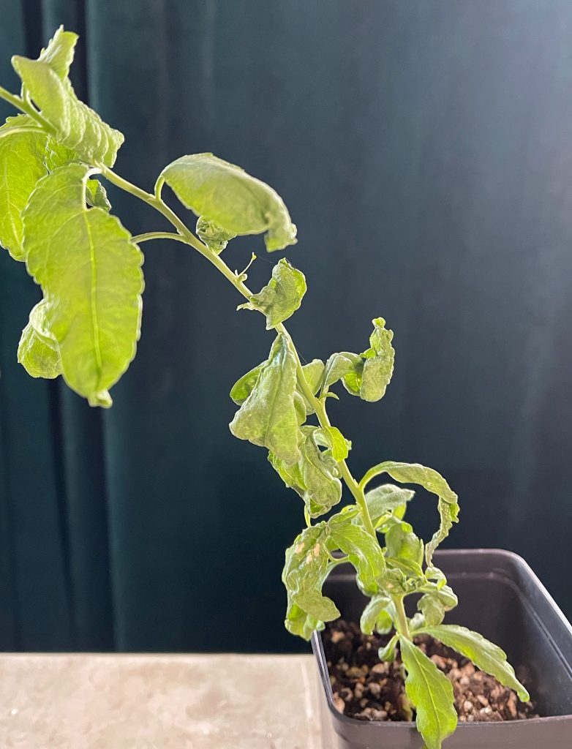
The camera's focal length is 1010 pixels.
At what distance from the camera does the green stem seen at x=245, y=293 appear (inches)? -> 15 in
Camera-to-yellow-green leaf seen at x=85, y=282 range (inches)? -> 13 in
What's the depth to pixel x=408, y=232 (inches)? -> 23 in
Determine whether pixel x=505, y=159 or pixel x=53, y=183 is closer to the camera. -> pixel x=53, y=183
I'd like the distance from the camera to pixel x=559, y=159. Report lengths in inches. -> 22 in
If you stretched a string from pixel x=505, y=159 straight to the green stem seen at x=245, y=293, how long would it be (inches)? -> 9 in
